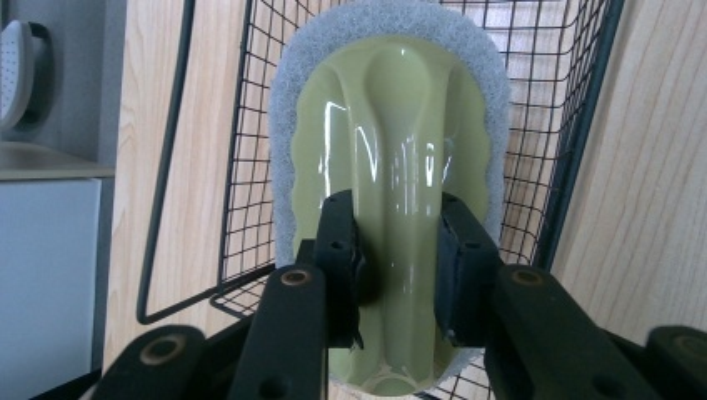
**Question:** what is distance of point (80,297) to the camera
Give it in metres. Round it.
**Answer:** Close to 1.26 m.

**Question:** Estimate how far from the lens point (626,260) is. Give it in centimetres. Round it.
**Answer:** Roughly 18 cm.

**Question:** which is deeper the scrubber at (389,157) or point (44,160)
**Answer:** Point (44,160), I'd say.

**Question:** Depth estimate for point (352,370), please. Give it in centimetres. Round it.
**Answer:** The camera is 9 cm from point (352,370).

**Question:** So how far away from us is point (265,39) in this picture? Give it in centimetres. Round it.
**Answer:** Point (265,39) sits about 26 cm away.

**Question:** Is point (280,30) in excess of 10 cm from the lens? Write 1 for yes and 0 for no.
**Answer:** 1

